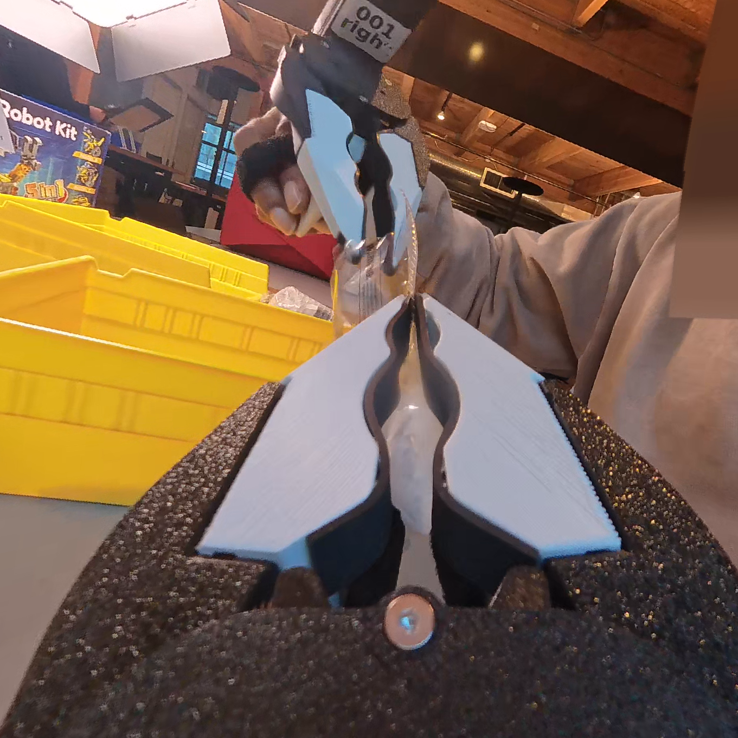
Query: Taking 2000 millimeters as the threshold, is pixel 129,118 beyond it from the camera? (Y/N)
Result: Y
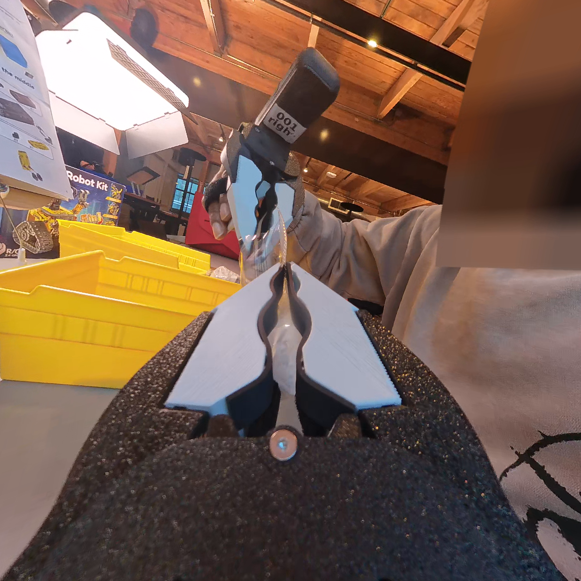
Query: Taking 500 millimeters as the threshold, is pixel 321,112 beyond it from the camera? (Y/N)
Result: N
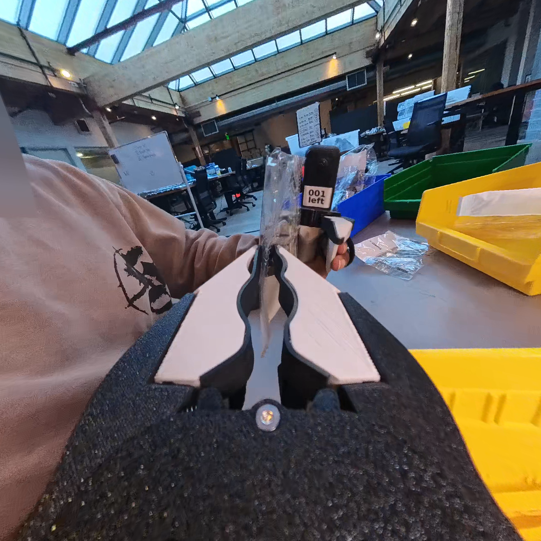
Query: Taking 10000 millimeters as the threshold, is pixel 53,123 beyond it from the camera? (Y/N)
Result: N
